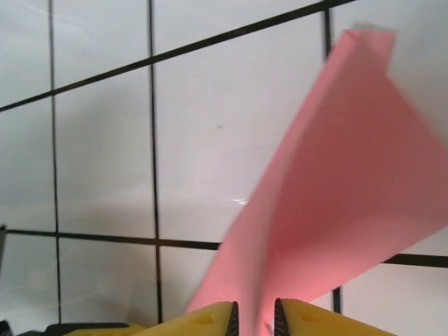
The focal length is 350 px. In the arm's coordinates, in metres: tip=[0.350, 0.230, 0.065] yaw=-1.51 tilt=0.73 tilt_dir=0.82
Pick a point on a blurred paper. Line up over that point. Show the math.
Blurred paper: pixel (347, 196)
Spot straight below the gripper: (328, 279)
Offset right in the image ≈ 0.009 m
Offset up in the image ≈ 0.034 m
Image right, in the arm's axes = (cos(yaw), sin(yaw)) = (cos(-1.51), sin(-1.51)) = (0.061, -0.998)
Image up, in the arm's axes = (-sin(yaw), cos(yaw)) = (0.998, 0.061)
Move = offset right × image right + offset up × image up = 0.009 × (0.061, -0.998) + 0.034 × (0.998, 0.061) = (0.034, -0.007) m
New position = tip + move = (0.350, 0.230) + (0.034, -0.007) = (0.384, 0.223) m
Distance to move = √(0.034² + (-0.007)²) = 0.035 m
Lined up already (within 0.02 m)? 0.035 ≥ 0.02, so no
